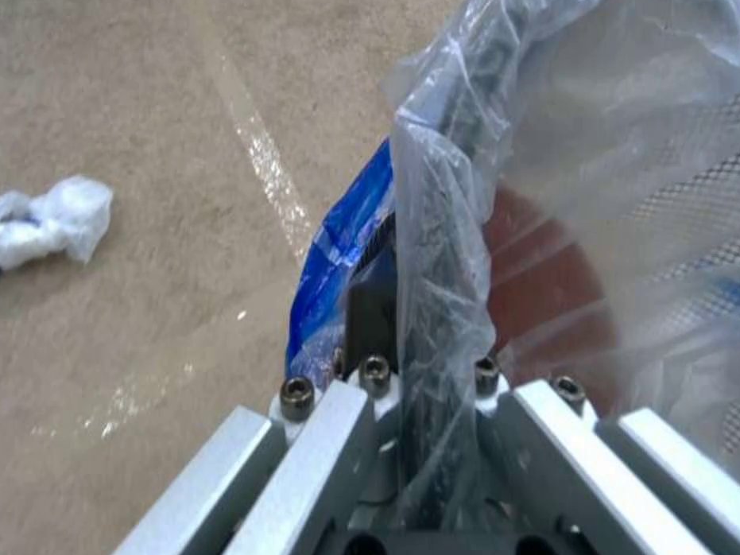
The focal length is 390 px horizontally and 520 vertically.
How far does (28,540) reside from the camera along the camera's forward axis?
13.79 inches

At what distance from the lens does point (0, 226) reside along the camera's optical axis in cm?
40.3

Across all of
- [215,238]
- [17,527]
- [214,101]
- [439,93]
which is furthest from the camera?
[214,101]

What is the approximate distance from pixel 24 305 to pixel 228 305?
0.215m

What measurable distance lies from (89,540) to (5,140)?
0.400 m

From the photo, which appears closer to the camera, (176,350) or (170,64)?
(176,350)

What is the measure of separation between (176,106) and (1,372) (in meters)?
0.325

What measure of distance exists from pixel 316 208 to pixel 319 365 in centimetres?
43.6

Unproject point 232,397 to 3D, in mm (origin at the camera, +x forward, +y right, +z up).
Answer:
(432, -152, -100)

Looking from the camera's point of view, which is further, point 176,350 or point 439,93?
point 176,350

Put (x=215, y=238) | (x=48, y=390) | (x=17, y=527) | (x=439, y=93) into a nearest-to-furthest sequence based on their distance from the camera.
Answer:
(x=439, y=93)
(x=17, y=527)
(x=48, y=390)
(x=215, y=238)

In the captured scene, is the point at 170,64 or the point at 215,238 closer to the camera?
the point at 215,238

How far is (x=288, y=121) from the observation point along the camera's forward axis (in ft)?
1.962

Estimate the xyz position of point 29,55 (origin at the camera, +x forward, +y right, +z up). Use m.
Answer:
(0.550, -0.487, 0.238)

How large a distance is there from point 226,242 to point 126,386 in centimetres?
16.8

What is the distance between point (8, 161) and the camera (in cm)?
48.2

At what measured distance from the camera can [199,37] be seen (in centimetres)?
62.8

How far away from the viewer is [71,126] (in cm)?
51.9

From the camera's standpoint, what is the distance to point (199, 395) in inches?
16.73

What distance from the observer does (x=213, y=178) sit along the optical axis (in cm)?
53.2

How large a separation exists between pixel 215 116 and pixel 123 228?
0.181 metres

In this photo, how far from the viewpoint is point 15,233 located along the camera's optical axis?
40.9 cm

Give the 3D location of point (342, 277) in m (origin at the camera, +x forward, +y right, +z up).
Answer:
(0.133, -0.009, 0.000)
